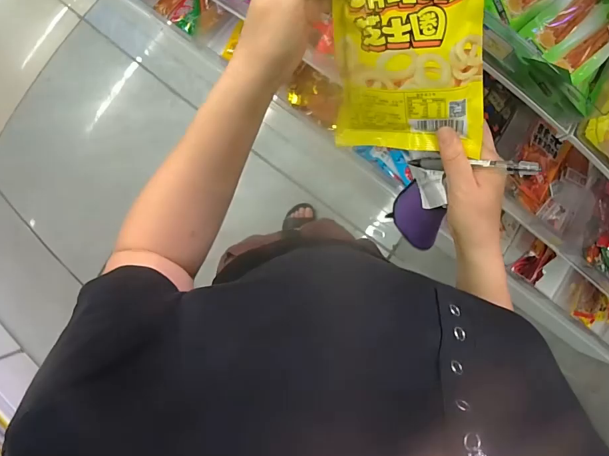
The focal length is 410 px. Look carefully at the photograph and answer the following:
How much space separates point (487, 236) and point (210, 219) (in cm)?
25.0

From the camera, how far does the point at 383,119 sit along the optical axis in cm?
34.7

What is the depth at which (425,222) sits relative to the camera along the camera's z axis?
0.542 metres

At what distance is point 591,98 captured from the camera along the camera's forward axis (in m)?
0.426

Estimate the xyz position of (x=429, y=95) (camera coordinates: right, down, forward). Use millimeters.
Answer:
(101, -108, 312)

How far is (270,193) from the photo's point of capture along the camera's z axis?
1.368m

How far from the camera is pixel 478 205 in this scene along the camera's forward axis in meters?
0.344

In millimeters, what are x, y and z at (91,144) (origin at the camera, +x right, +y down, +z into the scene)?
(-708, -254, 1202)

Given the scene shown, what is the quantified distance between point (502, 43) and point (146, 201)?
0.428 m

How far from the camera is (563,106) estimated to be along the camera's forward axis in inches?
17.00

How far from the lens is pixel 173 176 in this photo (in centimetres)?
32.1

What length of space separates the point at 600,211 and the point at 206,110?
0.804m

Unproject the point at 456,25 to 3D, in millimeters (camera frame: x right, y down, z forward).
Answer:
(114, -153, 268)

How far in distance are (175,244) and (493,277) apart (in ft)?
0.963

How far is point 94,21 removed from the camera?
129.8 centimetres

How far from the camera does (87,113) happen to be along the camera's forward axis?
1.245m
